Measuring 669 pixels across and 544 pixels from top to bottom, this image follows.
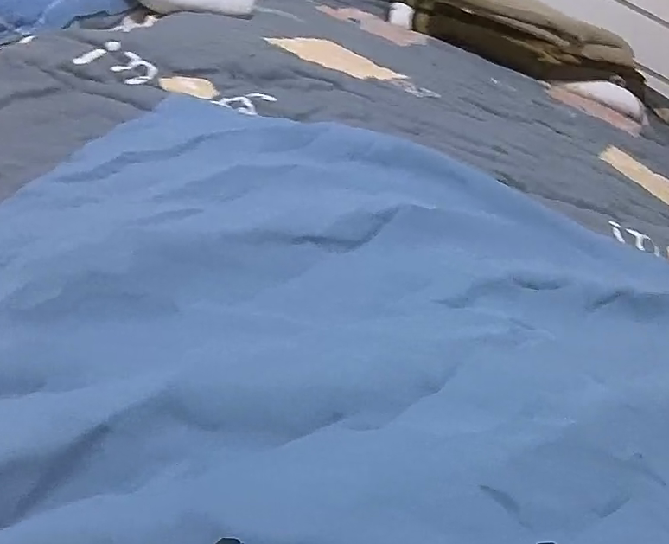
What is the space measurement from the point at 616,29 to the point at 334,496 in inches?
71.83

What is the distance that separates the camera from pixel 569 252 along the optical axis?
1.530ft

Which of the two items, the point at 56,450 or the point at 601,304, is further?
the point at 601,304

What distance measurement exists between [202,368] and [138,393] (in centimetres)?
2.9

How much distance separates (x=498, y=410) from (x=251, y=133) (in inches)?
10.98

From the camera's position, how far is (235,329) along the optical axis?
0.270 metres

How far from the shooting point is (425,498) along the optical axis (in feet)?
0.701

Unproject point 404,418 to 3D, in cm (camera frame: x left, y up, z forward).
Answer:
(-2.7, -5.8, 25.1)

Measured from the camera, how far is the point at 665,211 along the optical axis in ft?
2.641

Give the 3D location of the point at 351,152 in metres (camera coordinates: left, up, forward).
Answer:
(-0.011, 0.088, 0.470)

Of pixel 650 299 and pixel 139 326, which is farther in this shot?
pixel 650 299

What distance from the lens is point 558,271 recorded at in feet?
1.360

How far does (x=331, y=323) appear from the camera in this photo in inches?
11.59

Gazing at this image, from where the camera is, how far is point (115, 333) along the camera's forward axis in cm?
24.7

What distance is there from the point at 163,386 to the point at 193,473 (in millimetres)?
34

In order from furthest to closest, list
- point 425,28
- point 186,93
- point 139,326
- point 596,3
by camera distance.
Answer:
point 596,3 → point 425,28 → point 186,93 → point 139,326

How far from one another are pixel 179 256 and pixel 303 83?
0.456 meters

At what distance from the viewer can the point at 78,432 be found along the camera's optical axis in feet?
0.637

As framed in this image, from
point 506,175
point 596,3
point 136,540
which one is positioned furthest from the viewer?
point 596,3

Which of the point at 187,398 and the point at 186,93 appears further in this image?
the point at 186,93

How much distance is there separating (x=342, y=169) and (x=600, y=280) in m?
0.194

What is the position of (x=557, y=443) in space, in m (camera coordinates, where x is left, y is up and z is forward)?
(-0.094, -0.070, 0.254)

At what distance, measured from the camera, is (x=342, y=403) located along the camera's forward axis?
0.245m
